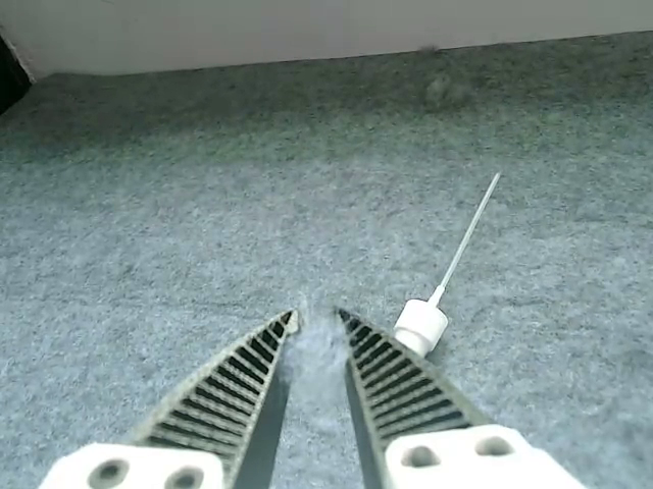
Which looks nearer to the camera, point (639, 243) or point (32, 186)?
point (639, 243)

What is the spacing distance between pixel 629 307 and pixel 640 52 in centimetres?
25.3

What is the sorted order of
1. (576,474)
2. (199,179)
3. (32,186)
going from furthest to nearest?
(32,186), (199,179), (576,474)

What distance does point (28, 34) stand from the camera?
0.513 meters

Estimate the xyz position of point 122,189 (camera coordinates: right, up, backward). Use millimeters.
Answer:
(-167, 45, -381)

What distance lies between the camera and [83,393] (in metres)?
0.260

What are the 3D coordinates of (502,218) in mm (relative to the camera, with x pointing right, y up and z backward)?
(109, 16, -287)

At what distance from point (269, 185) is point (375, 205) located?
3.40 inches

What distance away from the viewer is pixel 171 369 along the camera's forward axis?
0.260 metres

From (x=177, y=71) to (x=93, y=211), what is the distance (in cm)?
21.3

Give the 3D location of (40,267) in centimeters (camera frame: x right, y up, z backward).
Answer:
(-20.8, -1.7, -33.6)

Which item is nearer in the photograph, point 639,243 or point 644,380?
point 644,380

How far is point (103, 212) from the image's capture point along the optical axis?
1.199 ft

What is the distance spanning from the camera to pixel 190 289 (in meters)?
0.296

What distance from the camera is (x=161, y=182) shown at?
37.7 centimetres

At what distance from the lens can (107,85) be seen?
51.2 centimetres

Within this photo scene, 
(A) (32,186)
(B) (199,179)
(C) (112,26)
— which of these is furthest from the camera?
(C) (112,26)

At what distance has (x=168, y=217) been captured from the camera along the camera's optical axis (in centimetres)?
34.8

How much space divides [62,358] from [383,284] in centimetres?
19.8

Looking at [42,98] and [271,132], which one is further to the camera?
[42,98]

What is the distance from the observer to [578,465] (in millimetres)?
193

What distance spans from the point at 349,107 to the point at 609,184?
8.16 inches

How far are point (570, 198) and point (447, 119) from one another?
11.6cm
